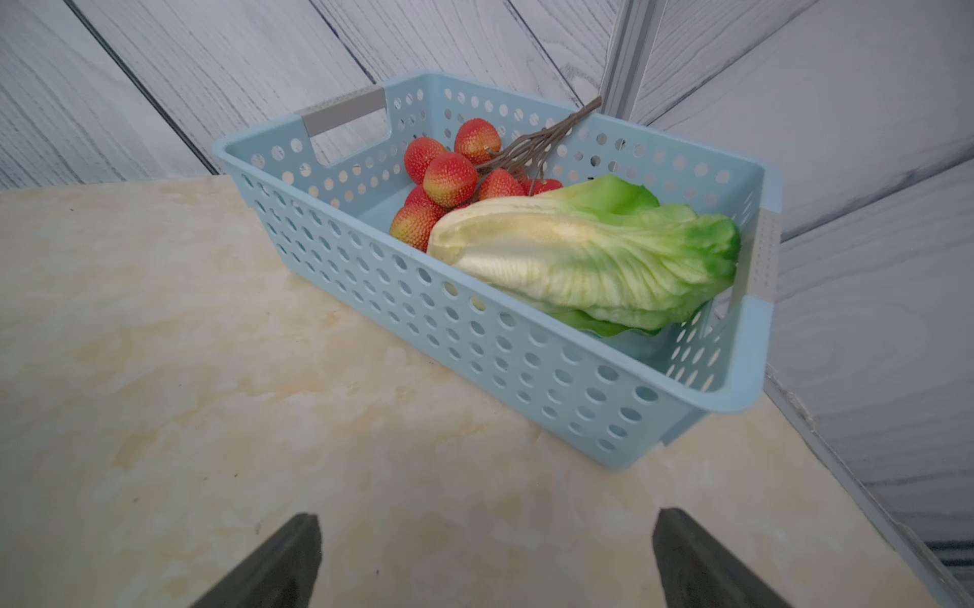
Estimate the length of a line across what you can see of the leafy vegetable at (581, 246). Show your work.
Real size ~ 13.7 cm
Endpoints: (470, 206), (715, 295)
Size in pixels = sqrt((715 - 470)**2 + (295 - 206)**2) = 261 px
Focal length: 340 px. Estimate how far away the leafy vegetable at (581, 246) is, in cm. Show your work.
Distance from the camera = focal length * real size / size in pixels = 340 * 13.7 / 261 = 17.8 cm
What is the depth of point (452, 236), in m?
0.18
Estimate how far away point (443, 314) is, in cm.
16.3
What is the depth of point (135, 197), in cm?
29.5
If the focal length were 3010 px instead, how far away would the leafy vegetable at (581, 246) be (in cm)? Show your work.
Distance from the camera = focal length * real size / size in pixels = 3010 * 13.7 / 261 = 158.0 cm
